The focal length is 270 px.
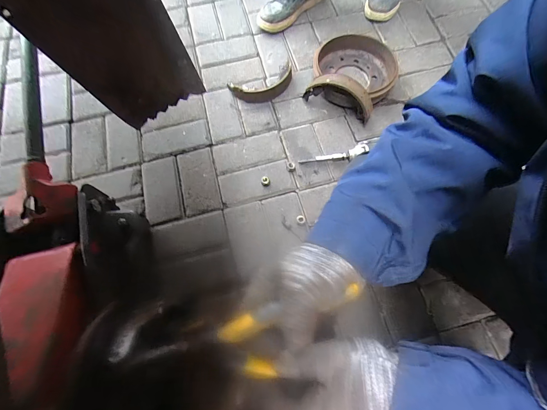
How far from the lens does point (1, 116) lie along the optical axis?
2.758 feet

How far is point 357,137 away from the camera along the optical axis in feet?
2.586

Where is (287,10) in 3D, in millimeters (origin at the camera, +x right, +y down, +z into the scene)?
(48, -663, 935)

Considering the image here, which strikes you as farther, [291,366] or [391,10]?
[391,10]

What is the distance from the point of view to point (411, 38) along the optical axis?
3.108 feet

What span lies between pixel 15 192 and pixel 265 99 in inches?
30.26

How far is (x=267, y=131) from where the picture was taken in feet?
2.643

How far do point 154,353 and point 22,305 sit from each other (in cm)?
41.6

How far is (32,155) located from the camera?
57.2 cm

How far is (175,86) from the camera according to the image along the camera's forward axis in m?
0.504

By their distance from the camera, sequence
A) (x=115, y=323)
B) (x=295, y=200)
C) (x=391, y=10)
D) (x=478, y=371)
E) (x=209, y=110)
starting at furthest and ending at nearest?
(x=391, y=10) → (x=209, y=110) → (x=295, y=200) → (x=115, y=323) → (x=478, y=371)

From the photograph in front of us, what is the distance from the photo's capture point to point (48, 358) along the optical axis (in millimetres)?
444

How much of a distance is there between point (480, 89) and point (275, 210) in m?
0.518

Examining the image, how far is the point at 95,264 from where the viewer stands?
53.3 cm

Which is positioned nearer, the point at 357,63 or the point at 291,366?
the point at 291,366

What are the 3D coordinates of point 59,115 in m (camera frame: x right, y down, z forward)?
(-0.643, -0.270, 0.823)

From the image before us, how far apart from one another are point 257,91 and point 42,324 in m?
0.735

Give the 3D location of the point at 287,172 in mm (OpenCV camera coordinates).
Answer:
(37, -88, 739)

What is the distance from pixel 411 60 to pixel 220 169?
2.400 ft

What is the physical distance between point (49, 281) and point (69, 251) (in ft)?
0.194

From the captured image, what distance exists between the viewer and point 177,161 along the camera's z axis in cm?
78.0

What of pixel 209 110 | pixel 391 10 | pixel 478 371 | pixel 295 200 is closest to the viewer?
pixel 478 371

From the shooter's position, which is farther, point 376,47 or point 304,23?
point 304,23
